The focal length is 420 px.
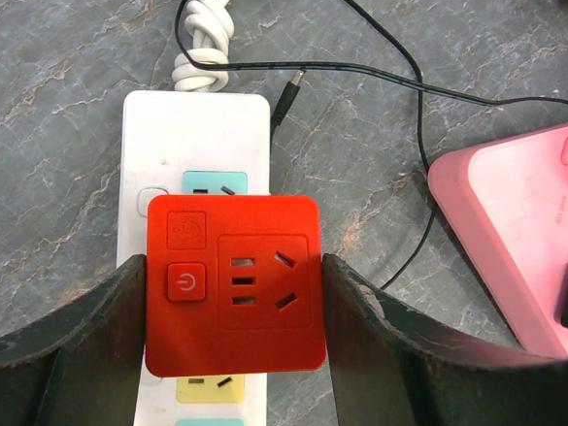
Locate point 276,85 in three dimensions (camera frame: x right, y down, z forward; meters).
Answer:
(-0.005, -0.078, 0.259)

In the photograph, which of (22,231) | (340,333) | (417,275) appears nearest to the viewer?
(340,333)

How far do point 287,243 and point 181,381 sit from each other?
0.367 feet

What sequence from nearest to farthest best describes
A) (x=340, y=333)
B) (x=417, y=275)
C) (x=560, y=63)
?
(x=340, y=333)
(x=417, y=275)
(x=560, y=63)

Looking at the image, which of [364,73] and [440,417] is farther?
[364,73]

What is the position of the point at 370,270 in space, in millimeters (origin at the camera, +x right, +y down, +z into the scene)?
(51, 34, 257)

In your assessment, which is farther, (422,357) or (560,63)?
(560,63)

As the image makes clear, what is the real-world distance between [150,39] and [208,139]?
85 mm

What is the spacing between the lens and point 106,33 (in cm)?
24.6

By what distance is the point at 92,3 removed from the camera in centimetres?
24.7

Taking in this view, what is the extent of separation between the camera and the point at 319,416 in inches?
9.61

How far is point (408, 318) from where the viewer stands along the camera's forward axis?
9.3 centimetres

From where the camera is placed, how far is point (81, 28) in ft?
0.802

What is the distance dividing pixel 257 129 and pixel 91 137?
0.330ft

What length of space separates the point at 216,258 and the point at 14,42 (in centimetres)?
21.2

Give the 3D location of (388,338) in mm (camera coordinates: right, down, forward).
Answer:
(20, 25, 84)

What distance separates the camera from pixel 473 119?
10.93 inches

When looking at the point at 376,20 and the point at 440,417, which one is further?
the point at 376,20

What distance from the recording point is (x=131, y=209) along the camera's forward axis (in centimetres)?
20.9

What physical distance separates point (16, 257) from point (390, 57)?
0.257 metres

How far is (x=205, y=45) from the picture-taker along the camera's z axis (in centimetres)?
23.2

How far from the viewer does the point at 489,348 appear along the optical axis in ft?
0.248

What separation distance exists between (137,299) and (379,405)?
0.233 feet
